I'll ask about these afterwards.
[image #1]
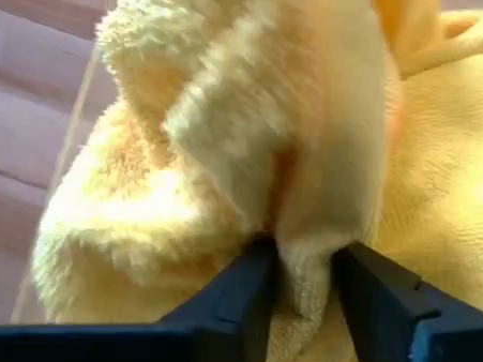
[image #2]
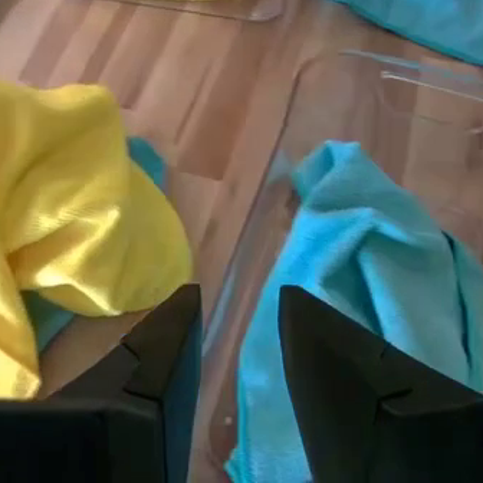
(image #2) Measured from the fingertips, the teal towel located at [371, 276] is 17.2 centimetres away.
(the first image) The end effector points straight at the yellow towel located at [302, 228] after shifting 0.4 centimetres left and 1.4 centimetres up.
